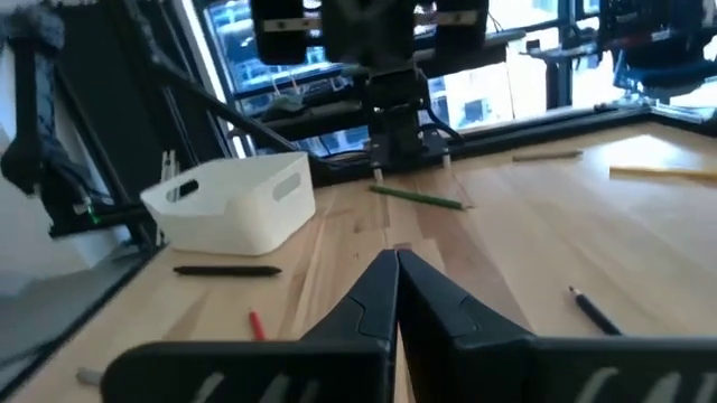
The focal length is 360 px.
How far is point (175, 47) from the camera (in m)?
2.782
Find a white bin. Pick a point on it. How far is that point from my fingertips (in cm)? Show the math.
Where the fingertips would meet: pixel (400, 263), depth ≈ 10.9 cm
White bin: pixel (250, 205), depth ≈ 38.8 cm
Forward = object depth - fingertip depth = 38.8 - 10.9 = 27.9 cm
Right of the fingertips ≈ -13.4 cm
Down from the fingertips ≈ -1.4 cm
Total distance = √(forward² + right² + down²) = √(27.9² + (-13.4)² + (-1.4)²) = 31.0 cm
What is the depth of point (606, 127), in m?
0.550
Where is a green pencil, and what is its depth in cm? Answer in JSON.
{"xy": [411, 196], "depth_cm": 47.1}
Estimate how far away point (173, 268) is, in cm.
43.8
